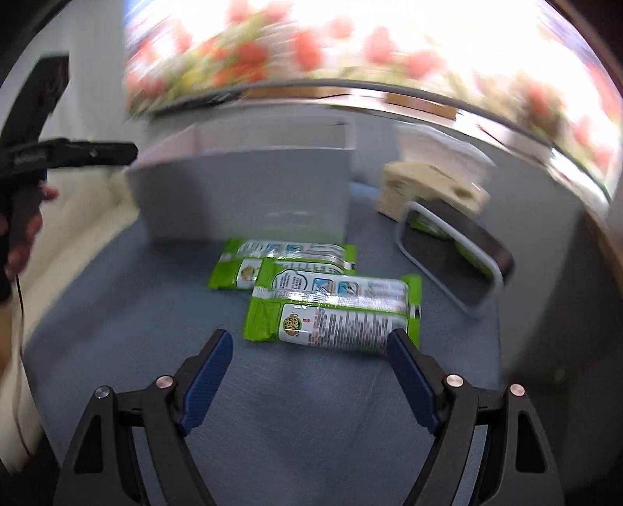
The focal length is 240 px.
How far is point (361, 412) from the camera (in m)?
0.153
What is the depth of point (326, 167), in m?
0.219
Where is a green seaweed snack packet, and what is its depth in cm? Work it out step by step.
Position in the image: (340, 311)
Edges: (330, 347), (337, 274)
Size in the image = sqrt((337 - 330)^2 + (347 - 274)^2) = 73 px
Physical size: about 6.4 cm
Distance = focal length * physical size / size in the image = 240 * 6.4 / 73 = 21.0 cm
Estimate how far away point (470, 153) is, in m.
0.216
